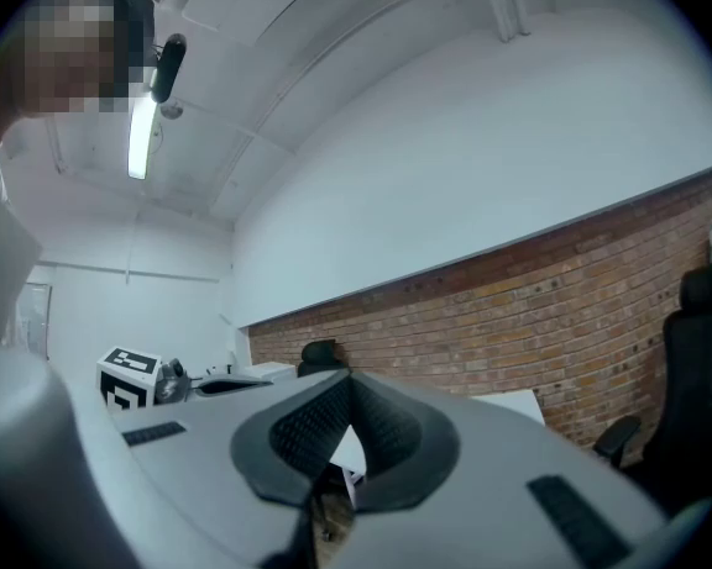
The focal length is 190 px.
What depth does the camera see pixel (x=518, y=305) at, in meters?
0.68

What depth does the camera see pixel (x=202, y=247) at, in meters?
2.21

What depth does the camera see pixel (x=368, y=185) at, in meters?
1.07

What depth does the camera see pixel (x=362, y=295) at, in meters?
1.22

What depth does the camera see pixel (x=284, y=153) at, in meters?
1.64

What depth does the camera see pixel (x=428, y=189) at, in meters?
0.84

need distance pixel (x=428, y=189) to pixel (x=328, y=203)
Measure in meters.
0.72

